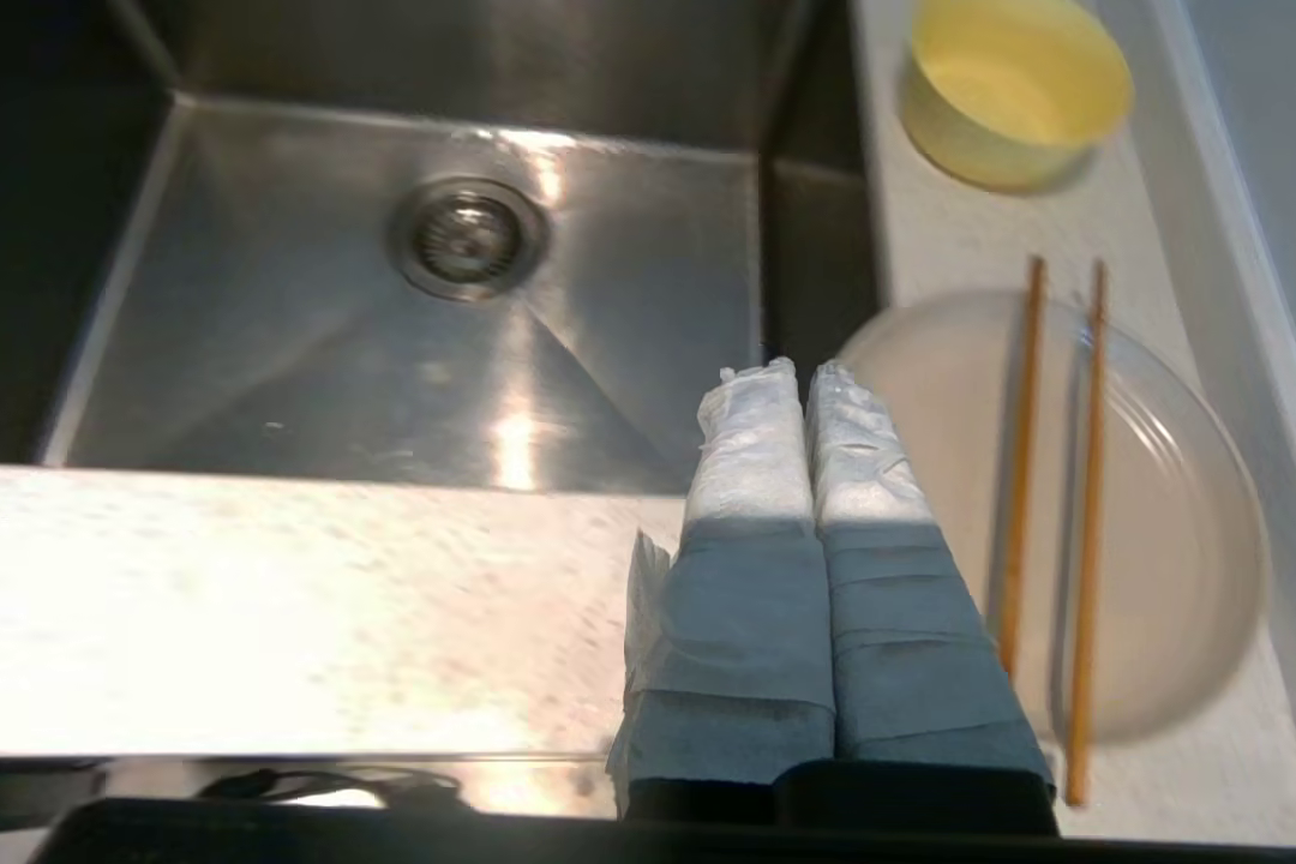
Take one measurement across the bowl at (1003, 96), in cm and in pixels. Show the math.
Real span: about 12.9 cm
Edge pixels: (900, 96), (1134, 96)
Span in pixels = 1134 - 900 = 234 px
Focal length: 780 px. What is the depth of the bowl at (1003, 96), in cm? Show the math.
Distance from the camera = focal length * real span / span in pixels = 780 * 12.9 / 234 = 43.0 cm
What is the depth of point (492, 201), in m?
0.622
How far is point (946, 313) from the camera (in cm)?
35.8
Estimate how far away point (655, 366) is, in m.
0.585
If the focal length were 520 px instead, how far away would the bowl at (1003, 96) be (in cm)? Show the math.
Distance from the camera = focal length * real span / span in pixels = 520 * 12.9 / 234 = 28.7 cm
